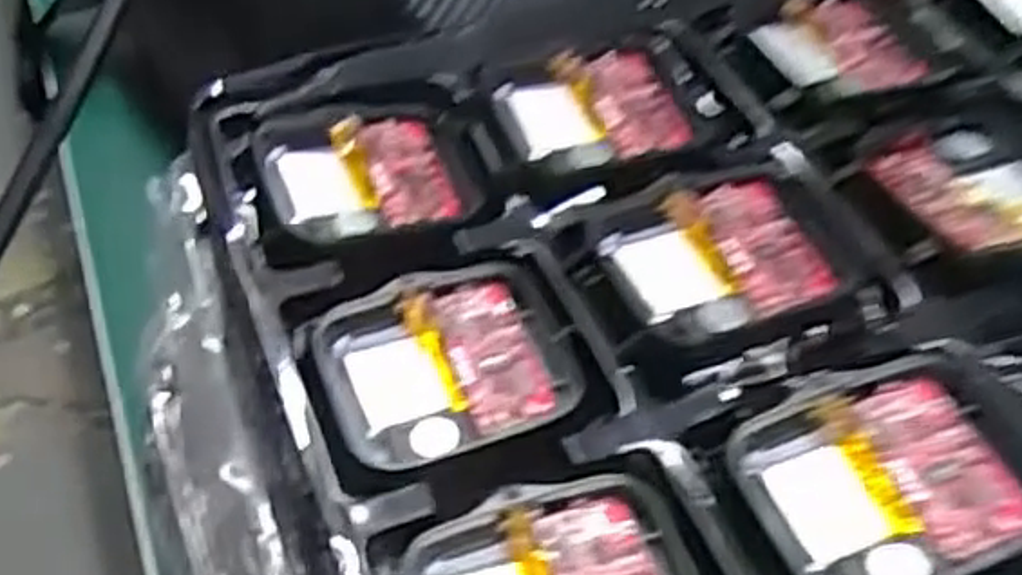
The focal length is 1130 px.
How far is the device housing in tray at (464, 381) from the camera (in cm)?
20.5
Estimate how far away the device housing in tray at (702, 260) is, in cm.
21.3
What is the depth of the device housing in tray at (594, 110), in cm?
24.1
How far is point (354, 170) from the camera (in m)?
0.229
